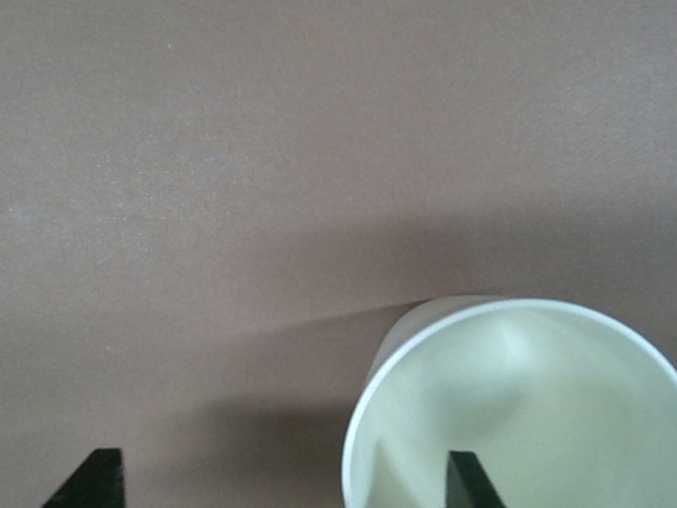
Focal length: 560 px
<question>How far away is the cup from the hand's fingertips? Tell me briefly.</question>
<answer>The distance from the fingertips to the cup is 0.091 m.</answer>
